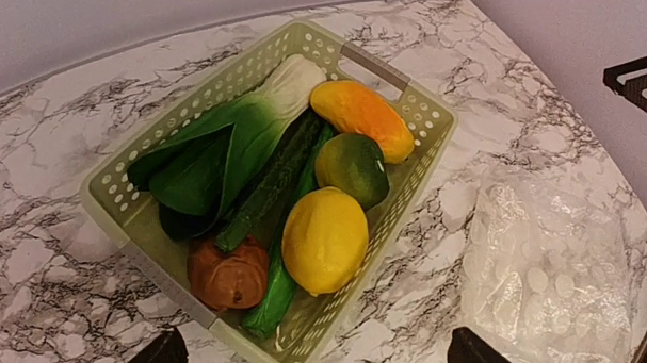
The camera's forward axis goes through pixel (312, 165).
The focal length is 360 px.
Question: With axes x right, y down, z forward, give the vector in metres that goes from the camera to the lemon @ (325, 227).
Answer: (0.009, 0.044, 0.258)

